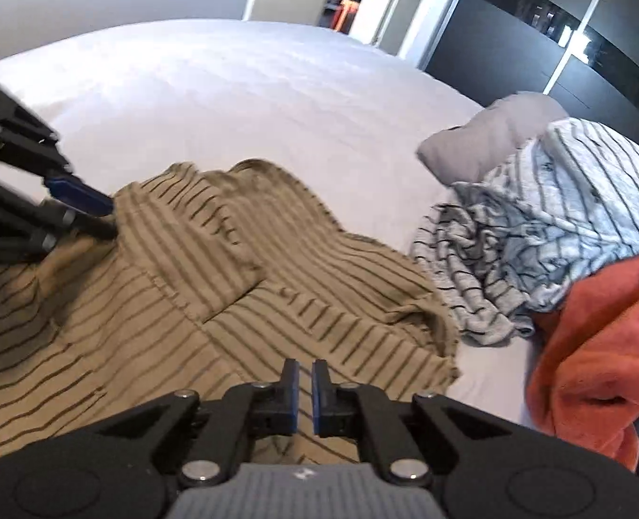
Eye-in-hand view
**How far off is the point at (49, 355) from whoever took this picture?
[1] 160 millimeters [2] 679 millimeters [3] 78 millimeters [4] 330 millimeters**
[1] 160 millimeters

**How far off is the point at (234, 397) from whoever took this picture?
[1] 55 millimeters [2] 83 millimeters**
[2] 83 millimeters

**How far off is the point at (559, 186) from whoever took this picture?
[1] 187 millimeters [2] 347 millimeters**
[2] 347 millimeters

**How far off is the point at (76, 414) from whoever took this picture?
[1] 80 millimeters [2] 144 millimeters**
[2] 144 millimeters

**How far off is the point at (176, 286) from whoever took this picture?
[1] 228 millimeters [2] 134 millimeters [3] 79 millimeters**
[1] 228 millimeters

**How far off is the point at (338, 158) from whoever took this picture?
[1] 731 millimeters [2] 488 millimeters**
[2] 488 millimeters

